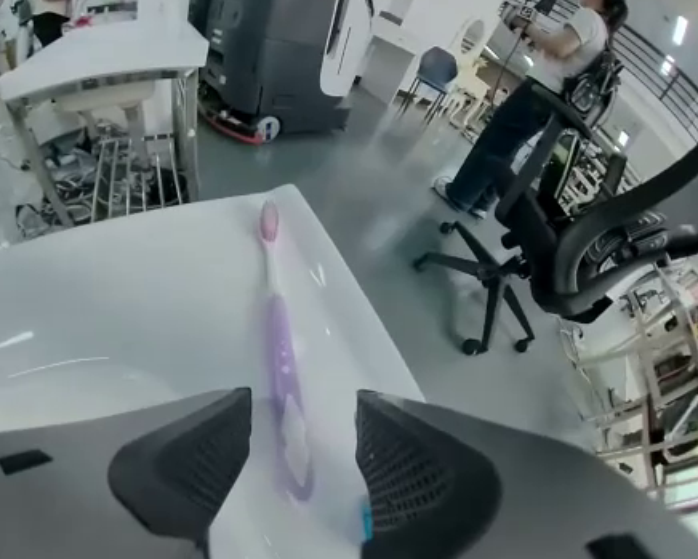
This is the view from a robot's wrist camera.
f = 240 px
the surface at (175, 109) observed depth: 793 mm.
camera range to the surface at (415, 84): 2509 mm.
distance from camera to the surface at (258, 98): 831 mm.
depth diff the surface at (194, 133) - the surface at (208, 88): -387 mm.
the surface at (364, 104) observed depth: 2025 mm.
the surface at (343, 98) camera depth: 1156 mm.
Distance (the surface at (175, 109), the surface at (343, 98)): 891 mm.
